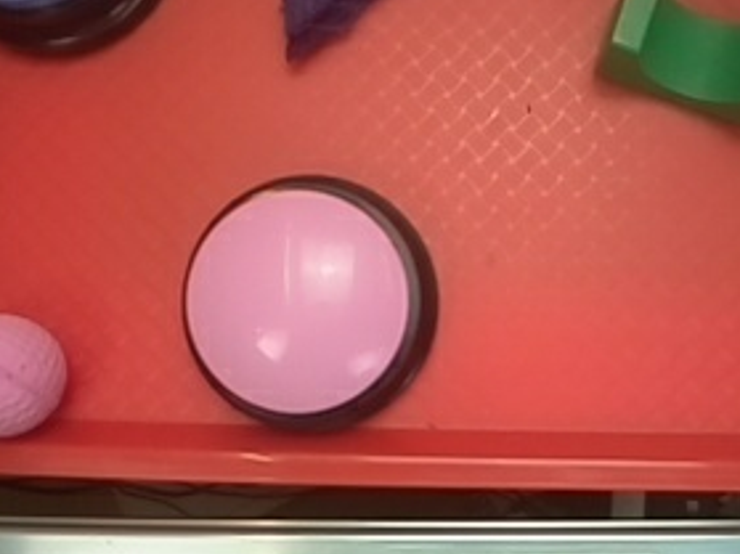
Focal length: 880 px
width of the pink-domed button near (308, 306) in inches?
~3.1 inches.
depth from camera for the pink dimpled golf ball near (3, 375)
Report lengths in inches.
~10.7 inches.
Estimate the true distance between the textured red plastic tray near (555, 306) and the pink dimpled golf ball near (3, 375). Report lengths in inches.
~7.1 inches.
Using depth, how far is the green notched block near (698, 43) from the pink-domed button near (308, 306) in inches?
~6.2 inches.
